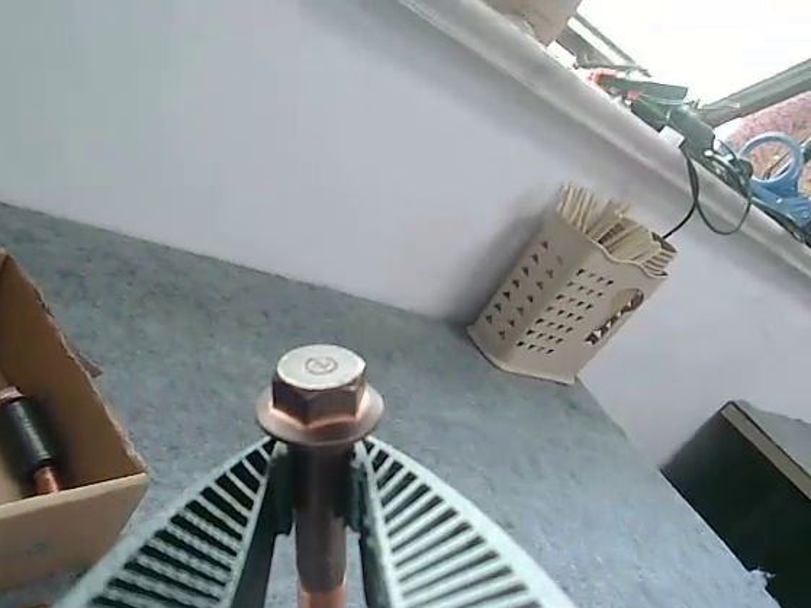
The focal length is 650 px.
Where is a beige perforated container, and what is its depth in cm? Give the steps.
Pixel: (567, 296)
Edges: (517, 371), (604, 250)
Size in the image = sqrt((604 - 517)^2 + (371 - 250)^2) = 149 px
True size ≈ 15.6 cm
Distance = focal length * true size / size in the image = 650 * 15.6 / 149 = 68.1 cm
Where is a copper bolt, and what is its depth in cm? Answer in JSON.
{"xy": [319, 407], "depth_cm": 11.1}
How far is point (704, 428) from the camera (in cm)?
120.6
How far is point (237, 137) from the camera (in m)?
0.49
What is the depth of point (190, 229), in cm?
52.5
